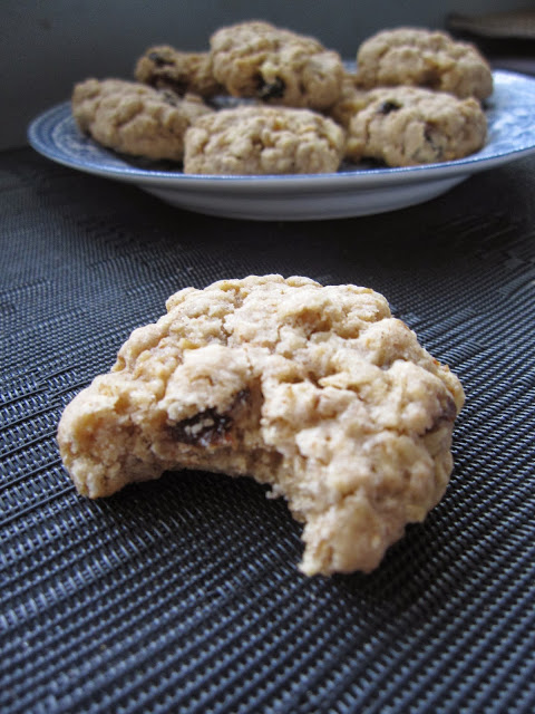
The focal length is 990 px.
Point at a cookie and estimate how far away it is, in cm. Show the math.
Pixel: (279, 409)
Edges: (85, 389), (449, 436)
Apparent size = sqrt((449 - 85)^2 + (436 - 389)^2) = 367 px
Physical size: about 6.0 cm
Distance from the camera = focal length * physical size / apparent size = 990 * 6.0 / 367 = 16.2 cm
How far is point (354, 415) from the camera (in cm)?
15.6
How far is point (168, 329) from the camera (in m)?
0.17
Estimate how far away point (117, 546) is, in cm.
15.9
